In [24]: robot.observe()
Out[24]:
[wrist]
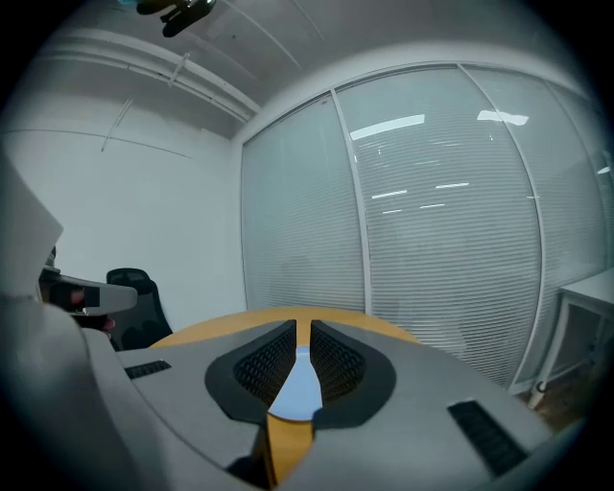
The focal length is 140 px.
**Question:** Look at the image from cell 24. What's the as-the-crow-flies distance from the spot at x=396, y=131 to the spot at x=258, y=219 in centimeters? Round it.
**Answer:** Approx. 114 cm

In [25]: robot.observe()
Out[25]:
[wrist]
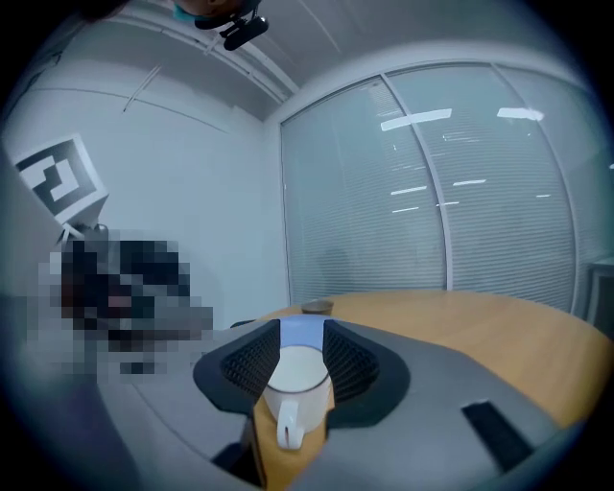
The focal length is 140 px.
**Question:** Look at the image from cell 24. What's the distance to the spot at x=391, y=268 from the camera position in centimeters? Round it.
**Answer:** Approx. 65 cm

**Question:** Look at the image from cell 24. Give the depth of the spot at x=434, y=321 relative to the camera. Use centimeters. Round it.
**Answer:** Approx. 51 cm

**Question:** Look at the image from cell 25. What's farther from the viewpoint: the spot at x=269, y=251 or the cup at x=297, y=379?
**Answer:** The spot at x=269, y=251

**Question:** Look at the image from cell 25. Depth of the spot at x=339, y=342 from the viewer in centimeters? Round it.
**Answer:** Approx. 8 cm

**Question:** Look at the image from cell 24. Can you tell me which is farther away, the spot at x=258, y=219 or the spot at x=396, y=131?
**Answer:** The spot at x=258, y=219

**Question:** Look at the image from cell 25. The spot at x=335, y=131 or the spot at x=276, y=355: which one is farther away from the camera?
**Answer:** The spot at x=335, y=131

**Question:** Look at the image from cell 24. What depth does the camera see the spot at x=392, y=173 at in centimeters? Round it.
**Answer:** Approx. 64 cm

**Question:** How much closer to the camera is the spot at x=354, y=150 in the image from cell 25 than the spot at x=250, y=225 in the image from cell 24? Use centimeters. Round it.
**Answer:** 35 cm

